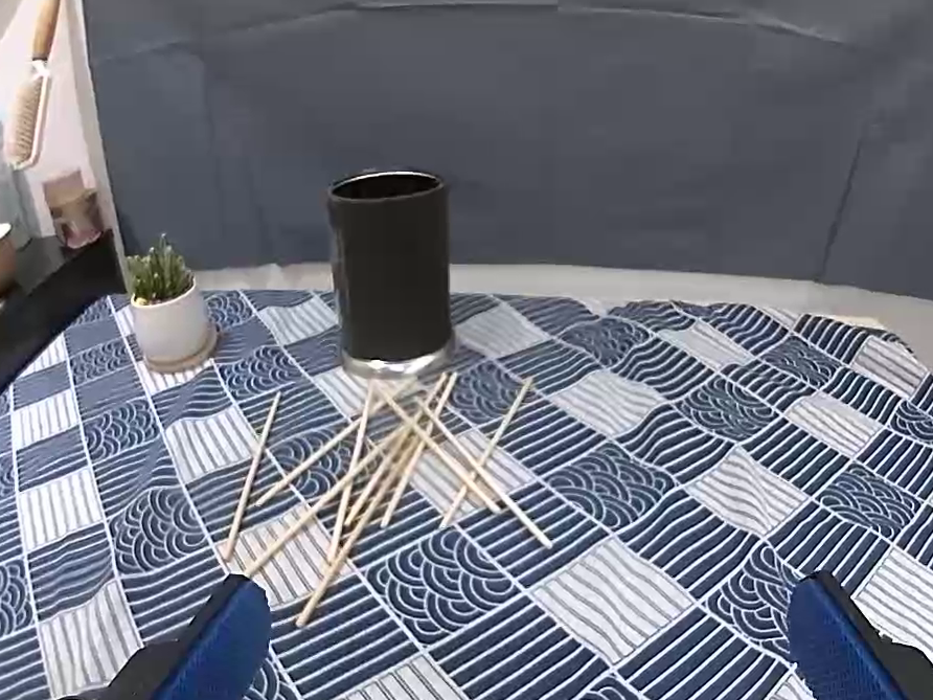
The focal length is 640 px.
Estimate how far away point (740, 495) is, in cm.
44.9
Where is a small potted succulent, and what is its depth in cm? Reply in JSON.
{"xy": [169, 315], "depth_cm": 54.6}
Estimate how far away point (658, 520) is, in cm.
43.0
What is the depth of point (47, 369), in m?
0.58
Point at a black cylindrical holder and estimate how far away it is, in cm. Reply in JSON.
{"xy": [391, 272], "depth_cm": 52.6}
